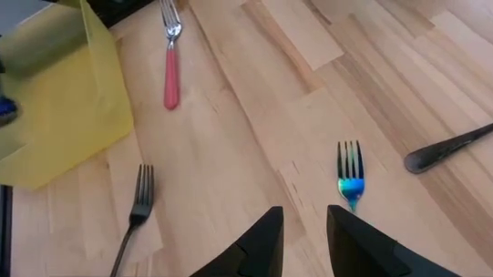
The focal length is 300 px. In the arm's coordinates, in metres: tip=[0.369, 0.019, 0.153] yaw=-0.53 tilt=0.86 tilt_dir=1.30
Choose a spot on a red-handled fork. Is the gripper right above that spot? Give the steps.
Red-handled fork: pixel (171, 22)
Going straight down, the gripper lands at: (348, 271)
Offset right in the picture ≈ -0.226 m
Offset up in the picture ≈ 0.362 m
Picture right, in the arm's axes = (cos(yaw), sin(yaw)) = (cos(-0.53), sin(-0.53)) = (0.863, -0.506)
Picture up, in the arm's axes = (-sin(yaw), cos(yaw)) = (0.506, 0.863)
Move = offset right × picture right + offset up × picture up = -0.226 × (0.863, -0.506) + 0.362 × (0.506, 0.863) = (-0.012, 0.427) m
New position = tip + move = (0.369, 0.019) + (-0.012, 0.427) = (0.357, 0.446) m
Distance to move = √((-0.012)² + 0.427²) = 0.427 m
Lined up (within 0.02 m)? 0.427 ≥ 0.02, so no
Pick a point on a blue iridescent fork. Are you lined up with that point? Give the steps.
Blue iridescent fork: pixel (350, 164)
Going straight down, the gripper lands at: (348, 271)
Offset right in the picture ≈ 0.012 m
Offset up in the picture ≈ 0.095 m
Picture right, in the arm's axes = (cos(yaw), sin(yaw)) = (cos(-0.53), sin(-0.53)) = (0.863, -0.506)
Picture up, in the arm's axes = (-sin(yaw), cos(yaw)) = (0.506, 0.863)
Move = offset right × picture right + offset up × picture up = 0.012 × (0.863, -0.506) + 0.095 × (0.506, 0.863) = (0.058, 0.076) m
New position = tip + move = (0.369, 0.019) + (0.058, 0.076) = (0.427, 0.095) m
Distance to move = √(0.058² + 0.076²) = 0.096 m
Lined up (within 0.02 m)? 0.096 ≥ 0.02, so no
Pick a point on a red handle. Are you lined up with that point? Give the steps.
Red handle: pixel (171, 69)
Going straight down, the gripper lands at: (348, 271)
Offset right in the picture ≈ -0.209 m
Offset up in the picture ≈ 0.265 m
Picture right, in the arm's axes = (cos(yaw), sin(yaw)) = (cos(-0.53), sin(-0.53)) = (0.863, -0.506)
Picture up, in the arm's axes = (-sin(yaw), cos(yaw)) = (0.506, 0.863)
Move = offset right × picture right + offset up × picture up = -0.209 × (0.863, -0.506) + 0.265 × (0.506, 0.863) = (-0.046, 0.334) m
New position = tip + move = (0.369, 0.019) + (-0.046, 0.334) = (0.323, 0.353) m
Distance to move = √((-0.046)² + 0.334²) = 0.337 m
Lined up (within 0.02 m)? 0.337 ≥ 0.02, so no
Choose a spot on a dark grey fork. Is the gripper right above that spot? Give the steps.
Dark grey fork: pixel (141, 209)
Going straight down, the gripper lands at: (348, 271)
Offset right in the picture ≈ -0.216 m
Offset up in the picture ≈ 0.069 m
Picture right, in the arm's axes = (cos(yaw), sin(yaw)) = (cos(-0.53), sin(-0.53)) = (0.863, -0.506)
Picture up, in the arm's axes = (-sin(yaw), cos(yaw)) = (0.506, 0.863)
Move = offset right × picture right + offset up × picture up = -0.216 × (0.863, -0.506) + 0.069 × (0.506, 0.863) = (-0.151, 0.169) m
New position = tip + move = (0.369, 0.019) + (-0.151, 0.169) = (0.218, 0.188) m
Distance to move = √((-0.151)² + 0.169²) = 0.227 m
Lined up (within 0.02 m)? 0.227 ≥ 0.02, so no
